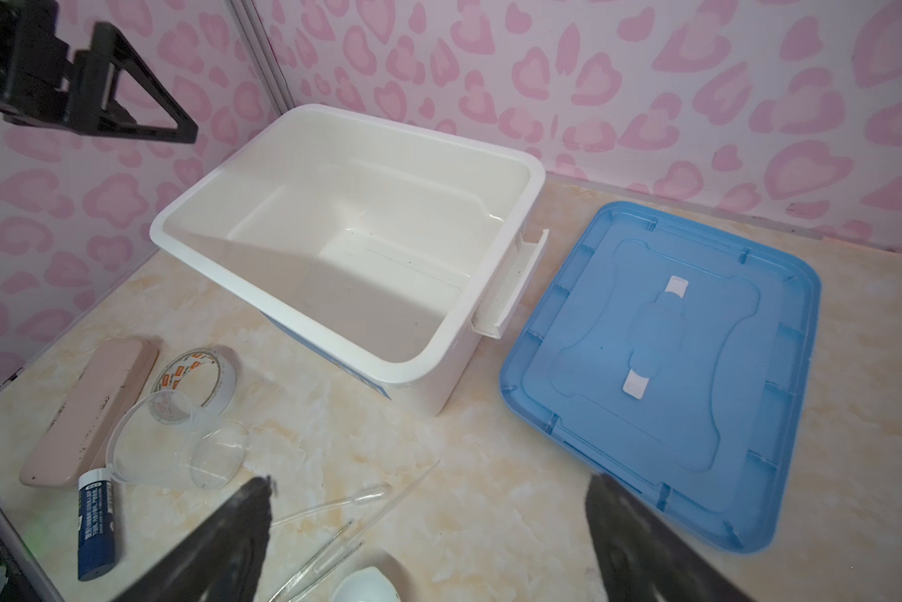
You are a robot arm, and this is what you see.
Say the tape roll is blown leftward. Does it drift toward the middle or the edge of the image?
the edge
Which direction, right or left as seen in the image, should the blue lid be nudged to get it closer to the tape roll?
left
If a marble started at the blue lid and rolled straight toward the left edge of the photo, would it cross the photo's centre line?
yes
